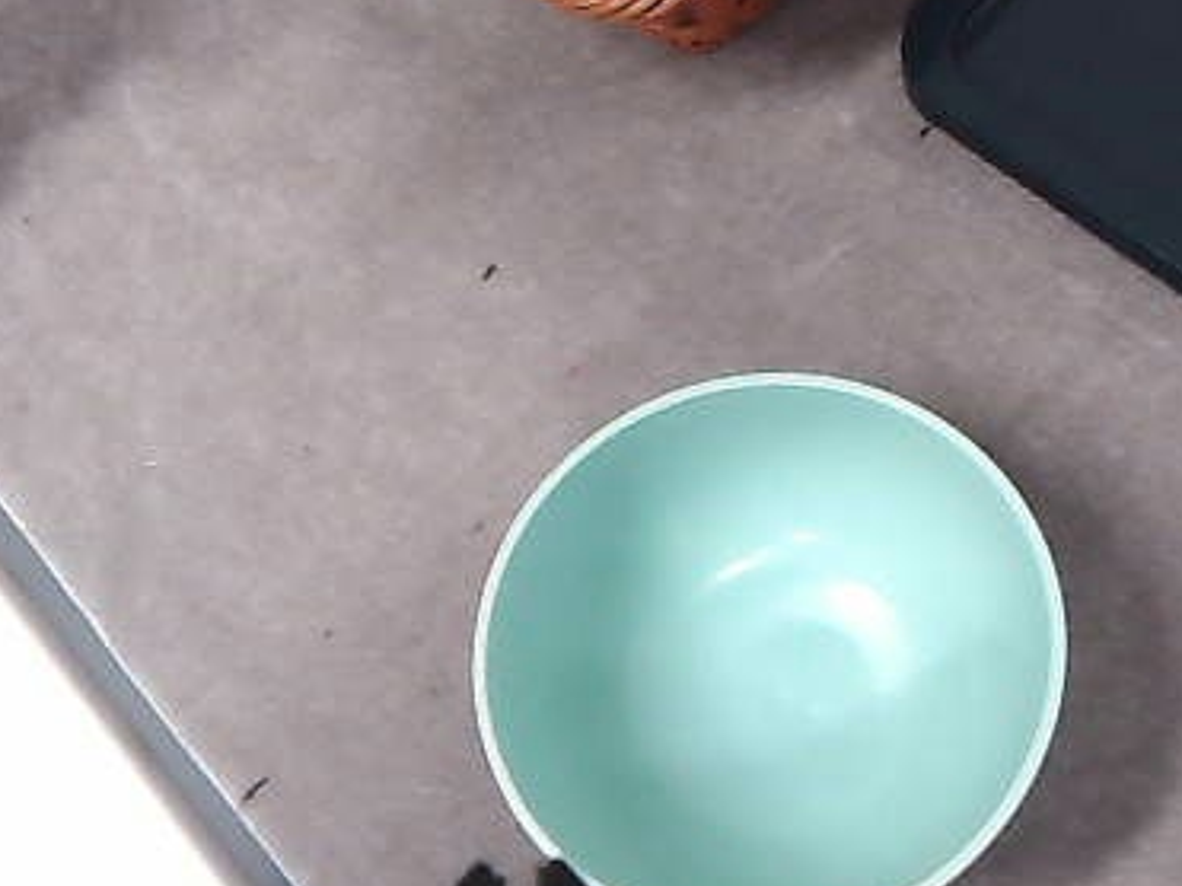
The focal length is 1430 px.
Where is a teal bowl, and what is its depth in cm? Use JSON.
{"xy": [775, 635], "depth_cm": 34.5}
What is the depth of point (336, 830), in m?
0.367
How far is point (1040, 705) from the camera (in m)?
0.275
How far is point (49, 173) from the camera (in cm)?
47.5
